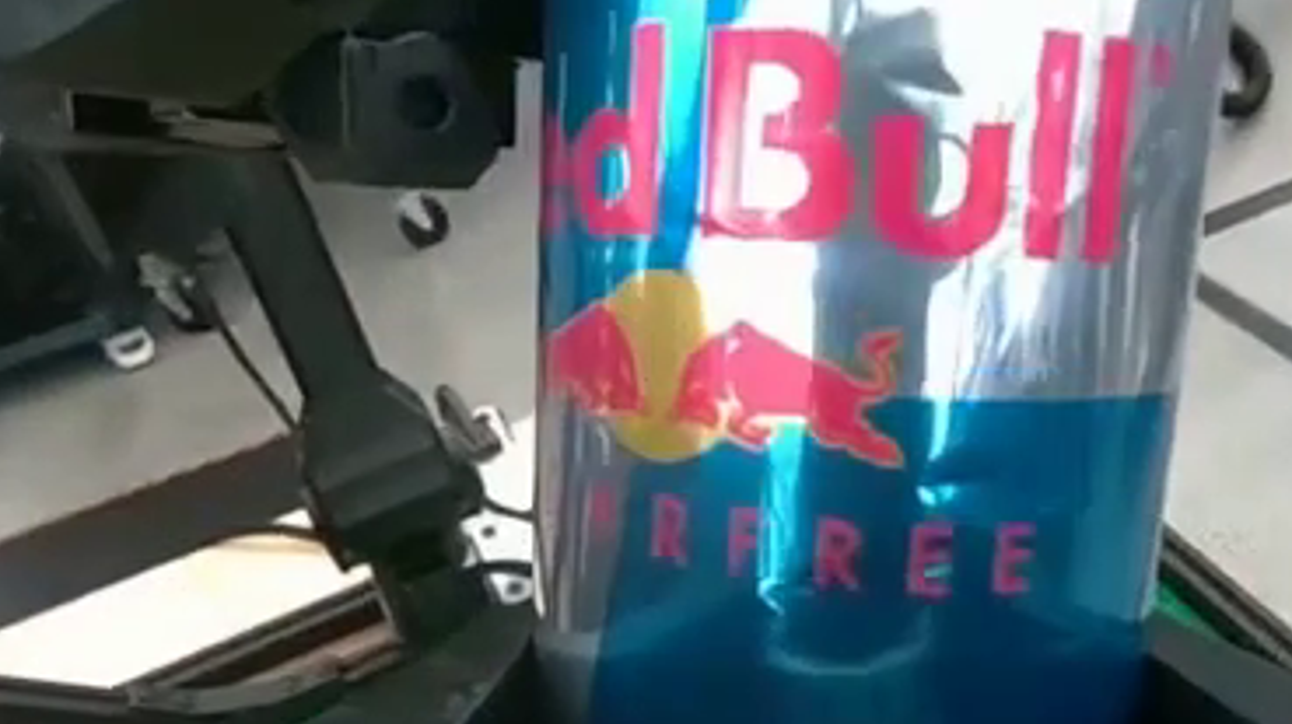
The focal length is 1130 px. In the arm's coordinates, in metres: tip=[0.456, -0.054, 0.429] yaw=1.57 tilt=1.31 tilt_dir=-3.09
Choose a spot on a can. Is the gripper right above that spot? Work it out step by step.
Can: at (891, 12)
Going straight down, the gripper lands at: (814, 648)
Error right in the image ~ 0.013 m
Error up in the image ~ -0.001 m
Image right, in the arm's axes = (cos(yaw), sin(yaw)) = (cos(1.57), sin(1.57)) = (0.001, 1.000)
Image up, in the arm's axes = (-sin(yaw), cos(yaw)) = (-1.000, 0.001)
Move = error right * image right + error up * image up = 0.013 * (0.001, 1.000) + (-0.001) * (-1.000, 0.001) = (0.001, 0.013) m
Target = tip + move = (0.456, -0.054) + (0.001, 0.013) = (0.457, -0.041) m
Distance to move = sqrt(0.001**2 + 0.013**2) = 0.013 m
Lined up (within 0.02 m)? 0.013 < 0.02, so yes
